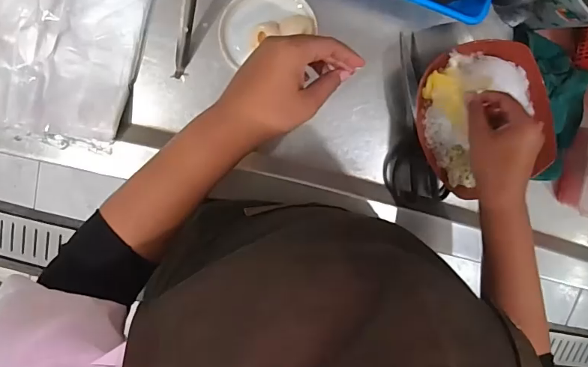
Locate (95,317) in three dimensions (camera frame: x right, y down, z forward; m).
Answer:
(-0.128, 0.083, 0.269)

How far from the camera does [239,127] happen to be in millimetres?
337

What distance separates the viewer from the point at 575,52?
0.523 meters

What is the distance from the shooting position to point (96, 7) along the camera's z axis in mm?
457

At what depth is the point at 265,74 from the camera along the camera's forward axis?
338 millimetres

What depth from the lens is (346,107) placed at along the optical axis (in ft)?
1.695

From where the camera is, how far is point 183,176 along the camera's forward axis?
32.8 cm

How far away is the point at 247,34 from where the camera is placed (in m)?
0.478

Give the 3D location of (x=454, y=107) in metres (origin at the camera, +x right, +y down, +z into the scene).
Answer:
(0.163, -0.081, 0.450)

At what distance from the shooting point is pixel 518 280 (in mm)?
367

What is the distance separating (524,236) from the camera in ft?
1.239

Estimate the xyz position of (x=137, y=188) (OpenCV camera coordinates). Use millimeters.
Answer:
(-117, 2, 335)
